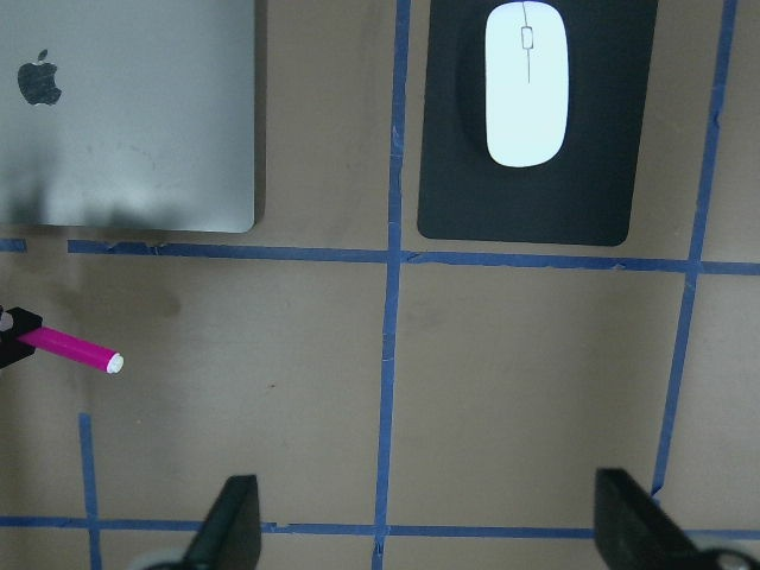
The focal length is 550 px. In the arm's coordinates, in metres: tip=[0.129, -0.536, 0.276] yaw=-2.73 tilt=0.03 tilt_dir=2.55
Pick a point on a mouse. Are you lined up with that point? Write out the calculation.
Mouse: at (526, 38)
Spot straight below the gripper: (392, 308)
Offset right in the picture ≈ 0.095 m
Offset up in the picture ≈ 0.193 m
Picture right, in the arm's axes = (cos(yaw), sin(yaw)) = (cos(-2.73), sin(-2.73)) = (-0.916, -0.400)
Picture up, in the arm's axes = (-sin(yaw), cos(yaw)) = (0.400, -0.916)
Move = offset right * picture right + offset up * picture up = 0.095 * (-0.916, -0.400) + 0.193 * (0.400, -0.916) = (-0.010, -0.215) m
Target = tip + move = (0.129, -0.536) + (-0.010, -0.215) = (0.119, -0.751) m
Distance to move = sqrt((-0.010)^2 + (-0.215)^2) = 0.215 m
Lined up (within 0.02 m)? 0.215 >= 0.02, so no
